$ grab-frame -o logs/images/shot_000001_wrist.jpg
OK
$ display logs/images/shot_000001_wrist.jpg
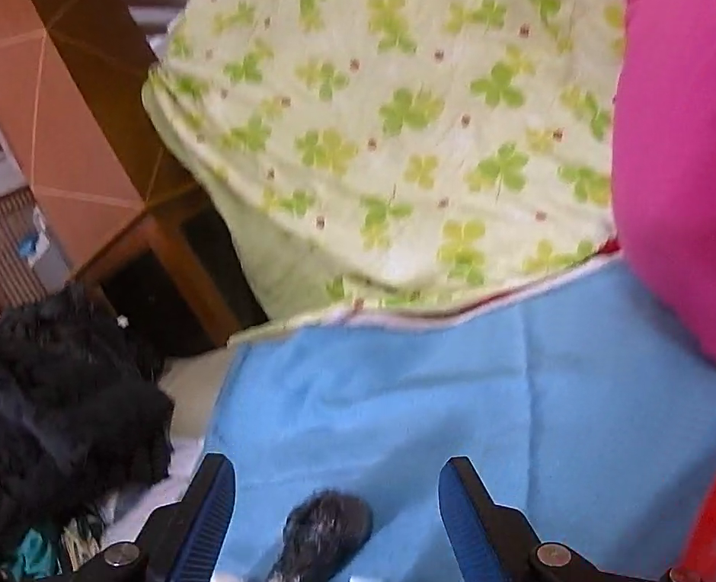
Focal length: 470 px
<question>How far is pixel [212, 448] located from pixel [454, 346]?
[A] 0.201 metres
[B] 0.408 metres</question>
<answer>B</answer>
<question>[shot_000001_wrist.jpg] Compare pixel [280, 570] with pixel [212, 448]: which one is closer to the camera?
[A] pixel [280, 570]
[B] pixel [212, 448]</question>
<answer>A</answer>
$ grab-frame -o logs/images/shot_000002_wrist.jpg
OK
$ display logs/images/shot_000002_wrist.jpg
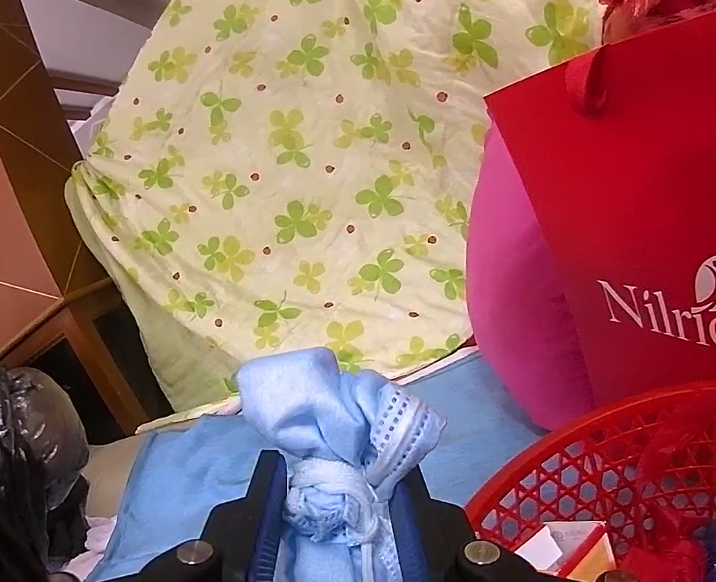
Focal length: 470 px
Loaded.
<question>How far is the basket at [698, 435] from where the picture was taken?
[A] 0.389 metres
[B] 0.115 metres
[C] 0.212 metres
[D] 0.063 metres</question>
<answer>C</answer>
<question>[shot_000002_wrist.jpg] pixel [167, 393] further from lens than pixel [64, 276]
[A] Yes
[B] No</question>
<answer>A</answer>
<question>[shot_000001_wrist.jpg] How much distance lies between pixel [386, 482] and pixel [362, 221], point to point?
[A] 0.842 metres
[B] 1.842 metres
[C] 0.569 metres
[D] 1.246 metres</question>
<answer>C</answer>
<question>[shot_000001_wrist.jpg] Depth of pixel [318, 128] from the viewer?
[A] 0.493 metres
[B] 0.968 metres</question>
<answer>B</answer>
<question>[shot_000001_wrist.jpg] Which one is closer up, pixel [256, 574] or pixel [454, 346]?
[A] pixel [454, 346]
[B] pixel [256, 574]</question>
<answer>B</answer>
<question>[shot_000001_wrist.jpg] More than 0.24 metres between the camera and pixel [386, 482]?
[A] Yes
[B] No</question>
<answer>A</answer>
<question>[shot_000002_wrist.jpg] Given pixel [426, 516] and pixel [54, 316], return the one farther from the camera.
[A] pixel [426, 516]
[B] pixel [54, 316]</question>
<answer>B</answer>
